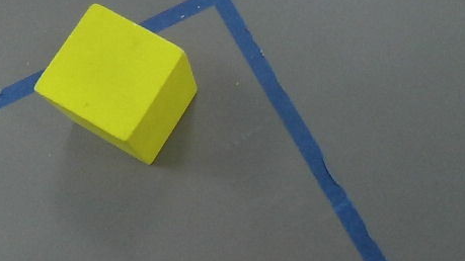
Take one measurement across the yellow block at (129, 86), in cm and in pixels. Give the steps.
Physical span ≈ 6.8 cm
Edge pixels: (62, 44), (181, 118)
Span in the image = √((181 − 62)² + (118 − 44)²) = 140 px
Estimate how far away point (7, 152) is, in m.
0.252
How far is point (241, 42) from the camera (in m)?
0.262
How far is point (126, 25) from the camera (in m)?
0.211
